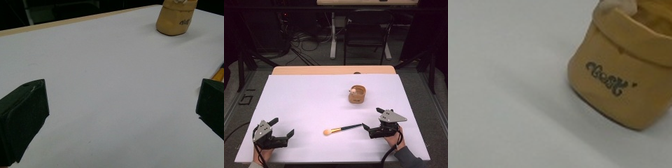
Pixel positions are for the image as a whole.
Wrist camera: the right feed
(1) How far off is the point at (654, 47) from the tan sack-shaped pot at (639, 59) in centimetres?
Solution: 1.2 cm.
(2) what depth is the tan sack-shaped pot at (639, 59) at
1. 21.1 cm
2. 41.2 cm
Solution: 1.
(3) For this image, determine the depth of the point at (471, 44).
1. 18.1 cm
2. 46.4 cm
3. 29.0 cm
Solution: 3.
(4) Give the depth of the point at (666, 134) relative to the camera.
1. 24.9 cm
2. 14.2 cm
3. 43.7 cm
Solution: 1.
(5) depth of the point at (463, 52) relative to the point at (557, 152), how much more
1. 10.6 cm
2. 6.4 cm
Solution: 2.
